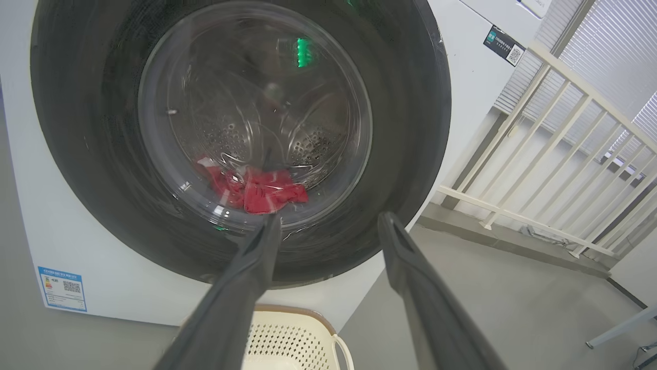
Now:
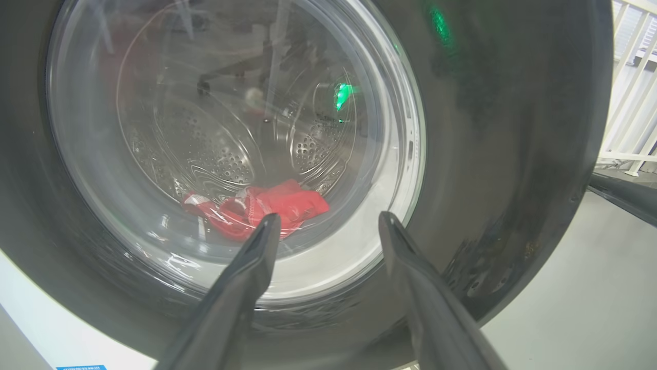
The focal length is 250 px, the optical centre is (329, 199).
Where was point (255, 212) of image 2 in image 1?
[250, 188]
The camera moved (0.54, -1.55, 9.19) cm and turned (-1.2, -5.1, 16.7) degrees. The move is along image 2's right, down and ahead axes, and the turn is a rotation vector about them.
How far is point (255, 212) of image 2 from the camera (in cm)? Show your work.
Match in image 1: (250, 188)
Lens distortion: small
Corrected for the turn = (250, 188) rotated by (1.2, 5.1, -16.7) degrees = (273, 203)
Disparity in x = 273 − 255 = 18 px
Pixels from centre = 273 − 329 = -56 px
Depth = (focal length × move right − pixels from centre × move ahead) ÷ disparity = (250 × 0.54 − (-56) × 9.19) ÷ 18 = (135 − (-514.64)) ÷ 18 = 649.64 ÷ 18 = 36.1 cm
